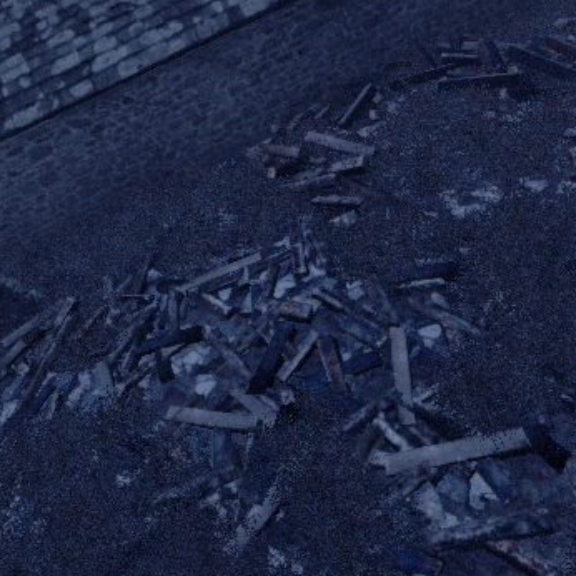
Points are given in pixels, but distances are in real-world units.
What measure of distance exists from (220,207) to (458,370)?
5.78m

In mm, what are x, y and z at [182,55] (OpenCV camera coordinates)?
(-2078, -4557, 9726)

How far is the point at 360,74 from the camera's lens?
36.3 feet

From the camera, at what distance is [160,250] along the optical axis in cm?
995

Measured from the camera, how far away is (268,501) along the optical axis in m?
6.37

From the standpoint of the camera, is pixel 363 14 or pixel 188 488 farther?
pixel 363 14

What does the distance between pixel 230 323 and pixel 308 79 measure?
18.5ft

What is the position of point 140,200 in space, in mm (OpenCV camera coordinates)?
(-3196, -1896, 11101)

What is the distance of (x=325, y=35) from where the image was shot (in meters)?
10.3

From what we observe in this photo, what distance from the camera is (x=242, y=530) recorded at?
6.27 m

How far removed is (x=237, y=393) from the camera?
742 centimetres

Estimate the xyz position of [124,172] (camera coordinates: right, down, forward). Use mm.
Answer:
(-3569, -2509, 11020)

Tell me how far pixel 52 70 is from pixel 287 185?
514cm

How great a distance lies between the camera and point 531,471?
5.96m

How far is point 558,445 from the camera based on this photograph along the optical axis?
5878mm

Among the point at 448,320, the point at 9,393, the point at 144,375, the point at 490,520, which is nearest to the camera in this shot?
the point at 490,520

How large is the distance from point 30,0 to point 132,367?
24.8ft

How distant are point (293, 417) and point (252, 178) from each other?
5269 millimetres

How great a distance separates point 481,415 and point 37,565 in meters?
5.37

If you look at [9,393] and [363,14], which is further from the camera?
[363,14]

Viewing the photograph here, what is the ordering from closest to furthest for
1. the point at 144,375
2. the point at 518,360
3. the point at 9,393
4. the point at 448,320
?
the point at 518,360
the point at 448,320
the point at 144,375
the point at 9,393

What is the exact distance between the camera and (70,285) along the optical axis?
975cm

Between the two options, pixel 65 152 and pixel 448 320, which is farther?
pixel 65 152
